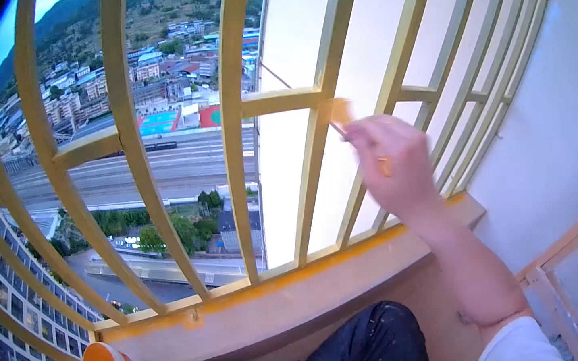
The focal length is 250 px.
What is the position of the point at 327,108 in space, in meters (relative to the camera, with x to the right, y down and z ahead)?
(0.048, -0.095, 0.313)

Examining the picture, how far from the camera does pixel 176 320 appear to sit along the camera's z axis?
46.6 cm

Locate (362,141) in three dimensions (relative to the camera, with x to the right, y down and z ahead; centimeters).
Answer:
(7.1, -3.9, 23.4)

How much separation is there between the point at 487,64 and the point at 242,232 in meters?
0.660

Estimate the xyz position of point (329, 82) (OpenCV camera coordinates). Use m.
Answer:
(0.046, -0.121, 0.289)

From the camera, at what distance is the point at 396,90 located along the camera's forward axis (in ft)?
1.111

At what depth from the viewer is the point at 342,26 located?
0.243 meters

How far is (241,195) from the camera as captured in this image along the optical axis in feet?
1.138

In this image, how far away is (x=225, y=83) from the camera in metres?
0.241

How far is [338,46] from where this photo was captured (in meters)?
0.260

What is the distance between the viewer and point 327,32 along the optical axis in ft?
0.825

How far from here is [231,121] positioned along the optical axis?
0.272m

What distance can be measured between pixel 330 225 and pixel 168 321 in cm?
68.0

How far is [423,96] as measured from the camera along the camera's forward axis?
1.262 feet
